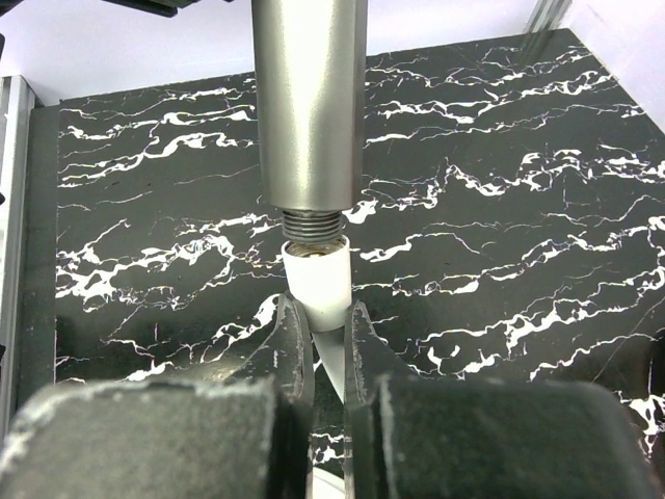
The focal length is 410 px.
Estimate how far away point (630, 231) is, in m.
0.428
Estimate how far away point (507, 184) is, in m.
0.449
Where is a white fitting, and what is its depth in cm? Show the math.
Position in the image: (319, 278)
Endpoints: (289, 288), (350, 282)
Size in the image = sqrt((350 - 289)^2 + (288 - 282)^2) = 61 px
Real size: about 2.1 cm
Depth = focal length * real size / size in the image = 410 * 2.1 / 61 = 14.1 cm
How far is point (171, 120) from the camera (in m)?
0.464
